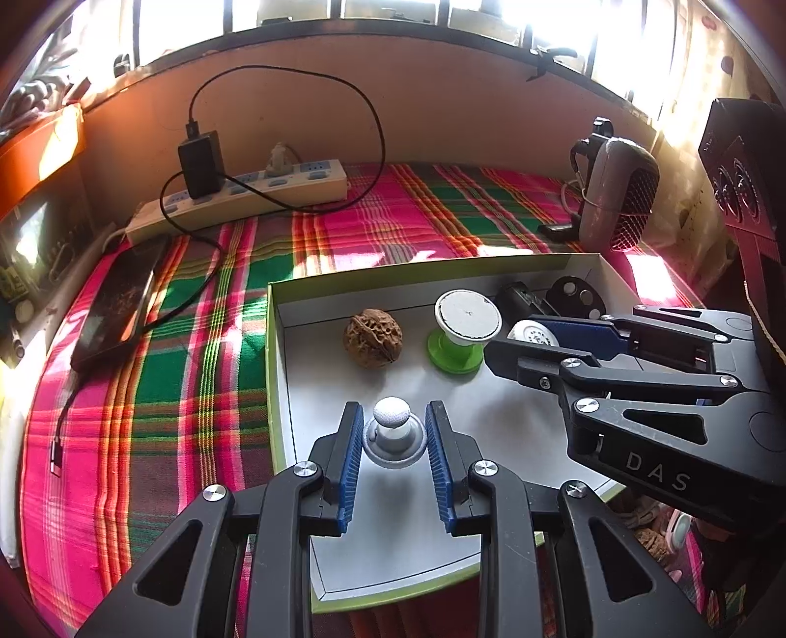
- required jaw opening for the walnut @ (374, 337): 0.028 meters
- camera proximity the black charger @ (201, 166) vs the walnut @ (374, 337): The walnut
